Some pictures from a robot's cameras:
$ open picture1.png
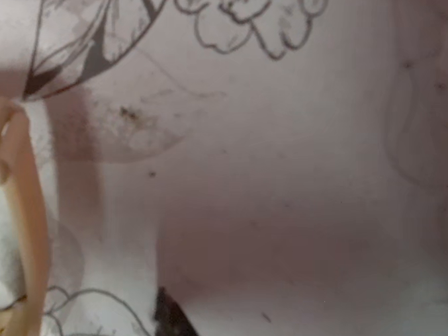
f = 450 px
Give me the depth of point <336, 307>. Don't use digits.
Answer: four inches
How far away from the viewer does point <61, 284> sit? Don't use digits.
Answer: four inches
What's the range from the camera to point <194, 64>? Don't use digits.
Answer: three inches
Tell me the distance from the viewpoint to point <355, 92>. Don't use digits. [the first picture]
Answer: four inches
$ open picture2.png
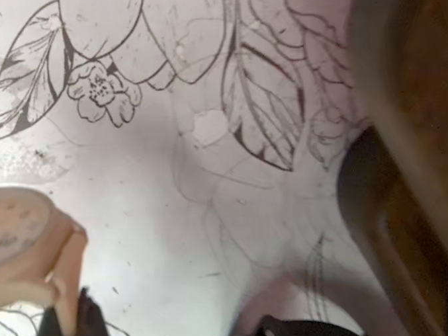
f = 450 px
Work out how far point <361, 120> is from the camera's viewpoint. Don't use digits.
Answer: seven inches
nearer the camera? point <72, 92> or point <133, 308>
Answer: point <72, 92>
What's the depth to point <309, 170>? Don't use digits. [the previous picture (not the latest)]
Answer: four inches
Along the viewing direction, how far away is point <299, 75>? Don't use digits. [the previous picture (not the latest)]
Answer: three inches
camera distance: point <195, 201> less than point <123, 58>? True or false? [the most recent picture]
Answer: false
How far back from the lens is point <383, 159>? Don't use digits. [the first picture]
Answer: four inches
